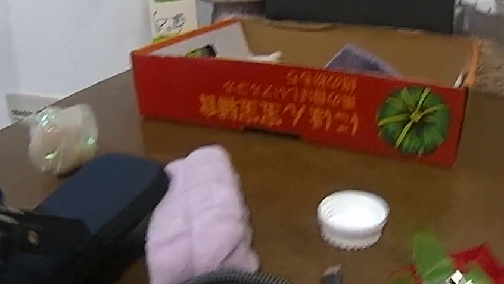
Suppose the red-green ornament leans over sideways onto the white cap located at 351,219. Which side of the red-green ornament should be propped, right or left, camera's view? left
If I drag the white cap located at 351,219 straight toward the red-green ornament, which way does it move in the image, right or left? right
